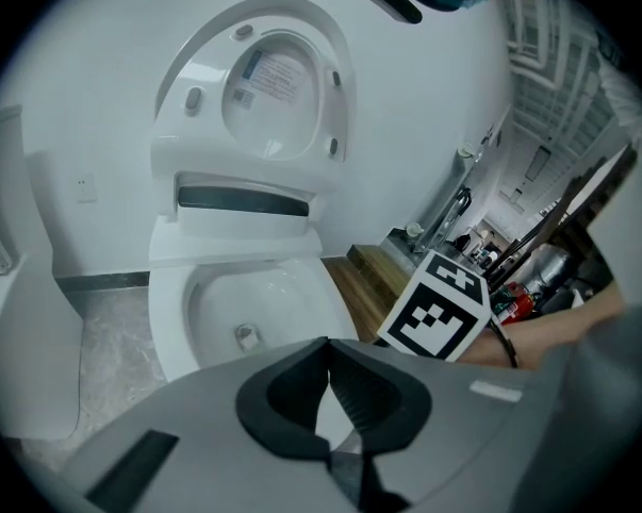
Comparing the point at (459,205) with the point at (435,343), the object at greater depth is the point at (459,205).
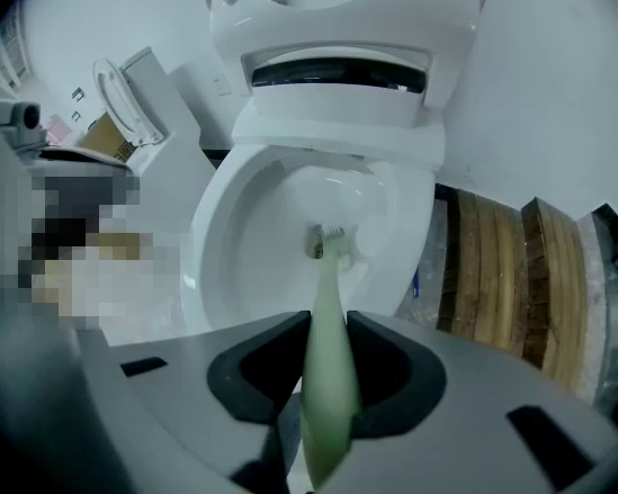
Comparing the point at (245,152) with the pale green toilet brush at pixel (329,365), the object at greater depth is the point at (245,152).
